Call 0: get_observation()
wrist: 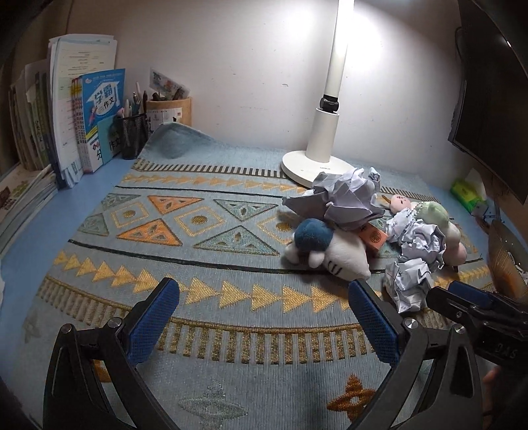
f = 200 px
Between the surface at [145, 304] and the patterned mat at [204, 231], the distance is 5.7 in.
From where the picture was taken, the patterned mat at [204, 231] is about 8.6 in away.
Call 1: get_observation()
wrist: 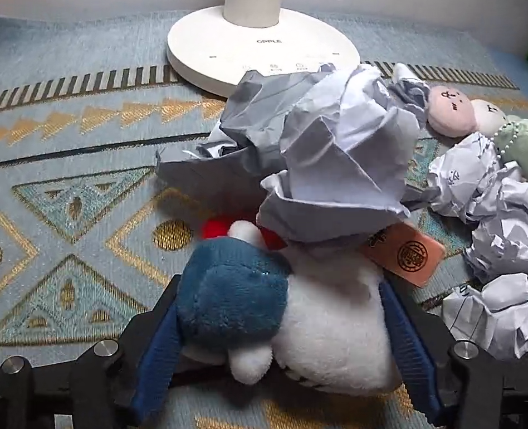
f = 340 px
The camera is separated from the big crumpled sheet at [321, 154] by 3.4 in.
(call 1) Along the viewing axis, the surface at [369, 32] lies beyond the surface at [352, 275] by 8.6 in.
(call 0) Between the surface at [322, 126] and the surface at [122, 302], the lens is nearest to the surface at [122, 302].
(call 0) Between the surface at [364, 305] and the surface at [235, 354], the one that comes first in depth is the surface at [364, 305].
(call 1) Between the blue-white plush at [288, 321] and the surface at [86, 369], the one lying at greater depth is the blue-white plush at [288, 321].
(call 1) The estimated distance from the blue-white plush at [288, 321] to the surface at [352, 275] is 1.1 in.
